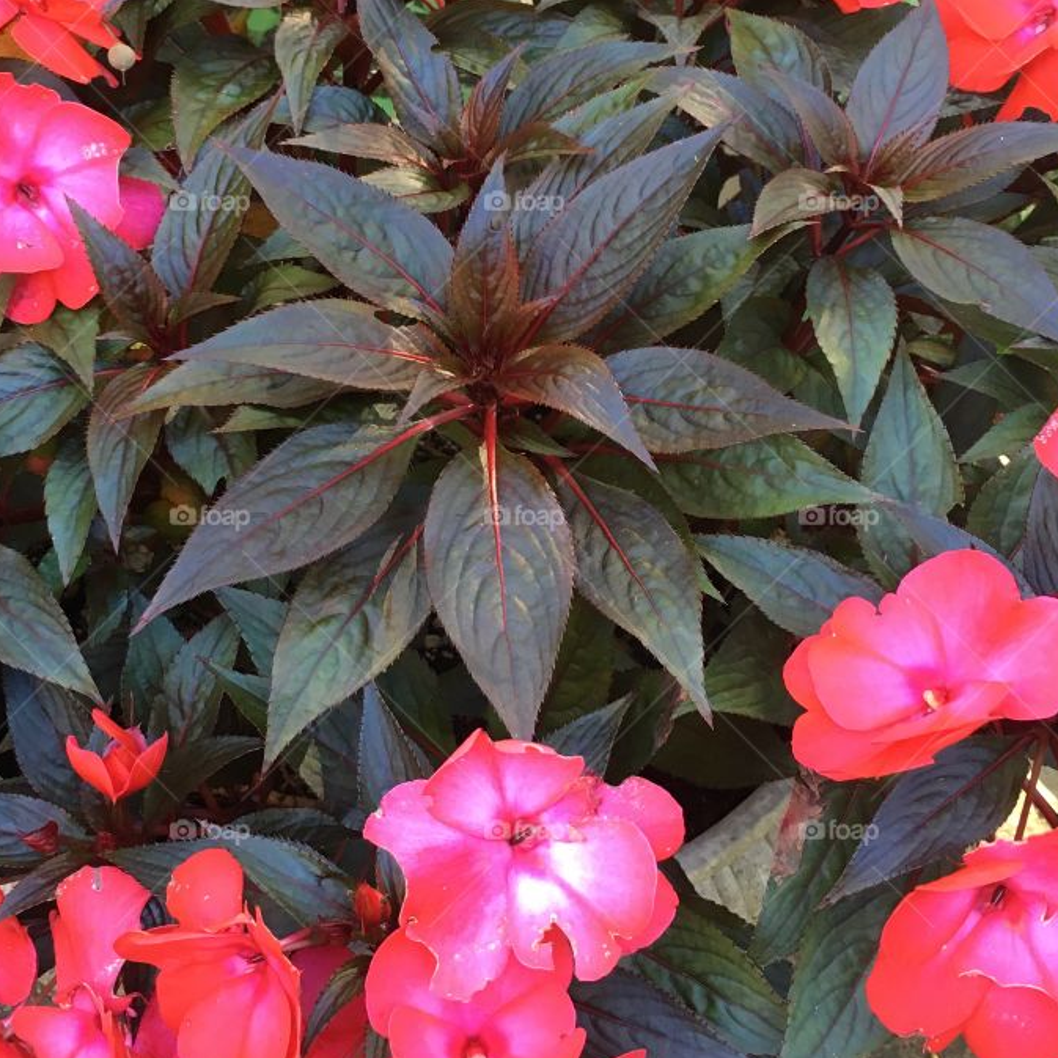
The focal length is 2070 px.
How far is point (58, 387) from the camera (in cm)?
55.0
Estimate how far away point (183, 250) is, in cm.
54.4
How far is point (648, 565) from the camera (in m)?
0.48
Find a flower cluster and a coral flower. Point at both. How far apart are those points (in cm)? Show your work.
Flower cluster: pixel (255, 1003), depth ~ 45.2 cm
Coral flower: pixel (529, 862), depth ~ 43.2 cm
Offset in the image plane ~ 6.9 cm
Depth offset = 45.2 - 43.2 = 2.0 cm
Straight-line distance = sqrt(offset in the image plane**2 + depth offset**2) = sqrt(6.9**2 + 2.0**2) = 7.2 cm
